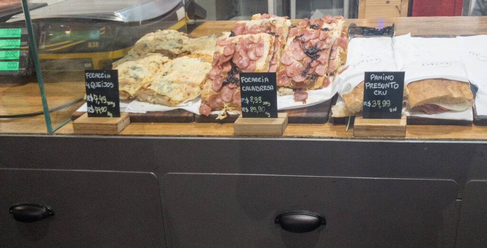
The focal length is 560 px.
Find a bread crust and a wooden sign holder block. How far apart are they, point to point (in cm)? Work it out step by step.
Bread crust: pixel (438, 91), depth ≈ 100.5 cm
Wooden sign holder block: pixel (101, 124), depth ≈ 110.0 cm
Difference in the image plane ≈ 62.7 cm
Depth difference = 110.0 - 100.5 = 9.5 cm
Straight-line distance = √(difference in the image plane² + depth difference²) = √(62.7² + 9.5²) = 63.4 cm
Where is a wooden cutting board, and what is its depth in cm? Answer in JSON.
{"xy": [292, 115], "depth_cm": 108.8}
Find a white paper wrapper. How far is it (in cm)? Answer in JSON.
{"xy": [437, 67], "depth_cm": 104.5}
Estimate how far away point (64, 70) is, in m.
1.17
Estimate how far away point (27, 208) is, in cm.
117.7
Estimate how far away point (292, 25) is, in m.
1.21
